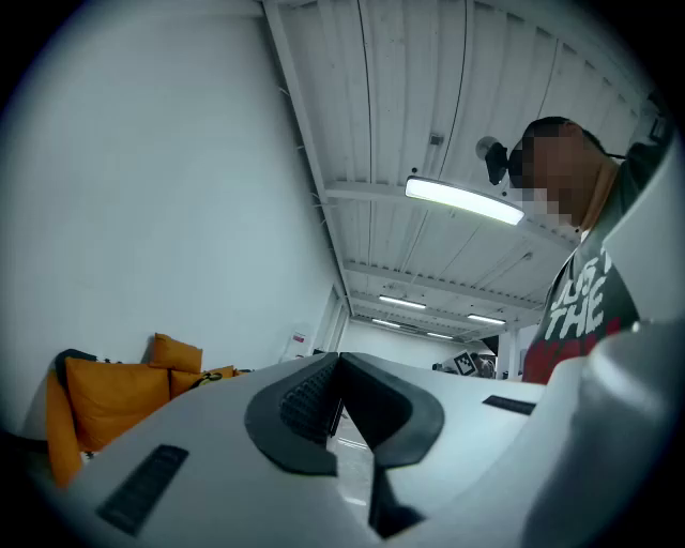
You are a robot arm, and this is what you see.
depth of the point at (236, 165): 0.82m.
depth of the point at (371, 249): 2.81m.
depth of the point at (339, 301): 4.32m.
depth of the point at (367, 147): 1.33m.
depth of the point at (373, 275): 3.19m.
depth of the point at (459, 252): 2.11m.
